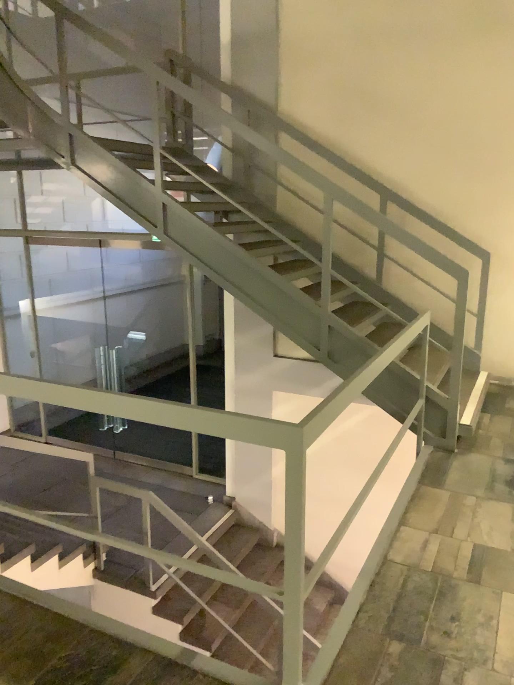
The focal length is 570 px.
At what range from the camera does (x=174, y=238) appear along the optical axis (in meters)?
4.16

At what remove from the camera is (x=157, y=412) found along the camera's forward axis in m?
1.82

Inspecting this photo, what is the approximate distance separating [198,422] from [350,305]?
2.91 m

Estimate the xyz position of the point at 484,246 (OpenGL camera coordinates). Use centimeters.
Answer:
(186, 72, -462)

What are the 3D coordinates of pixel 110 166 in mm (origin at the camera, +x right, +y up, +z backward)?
(-1113, 1289, -4328)

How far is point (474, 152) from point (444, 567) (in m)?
3.47

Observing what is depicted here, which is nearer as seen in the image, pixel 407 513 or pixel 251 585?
pixel 251 585

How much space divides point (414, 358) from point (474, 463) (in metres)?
0.70

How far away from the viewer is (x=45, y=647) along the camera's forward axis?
1.97m

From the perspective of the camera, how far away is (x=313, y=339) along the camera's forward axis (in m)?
3.89

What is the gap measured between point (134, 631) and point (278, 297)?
2.41 meters

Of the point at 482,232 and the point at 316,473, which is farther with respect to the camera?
the point at 482,232

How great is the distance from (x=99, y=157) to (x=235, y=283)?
1491 mm

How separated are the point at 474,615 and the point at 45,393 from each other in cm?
179

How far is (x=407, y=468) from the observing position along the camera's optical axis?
9.40ft

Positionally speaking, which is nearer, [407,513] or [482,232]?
[407,513]

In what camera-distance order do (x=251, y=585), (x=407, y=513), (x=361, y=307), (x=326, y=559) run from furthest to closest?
(x=361, y=307), (x=407, y=513), (x=326, y=559), (x=251, y=585)

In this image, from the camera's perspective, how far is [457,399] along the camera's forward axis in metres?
4.03

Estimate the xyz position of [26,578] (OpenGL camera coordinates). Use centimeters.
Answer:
(-96, -102, -238)

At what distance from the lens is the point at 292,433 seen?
163 centimetres

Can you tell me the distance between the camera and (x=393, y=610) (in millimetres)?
2152

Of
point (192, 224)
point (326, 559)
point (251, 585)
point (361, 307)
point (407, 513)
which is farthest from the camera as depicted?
point (361, 307)

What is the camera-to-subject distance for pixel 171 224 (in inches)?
163
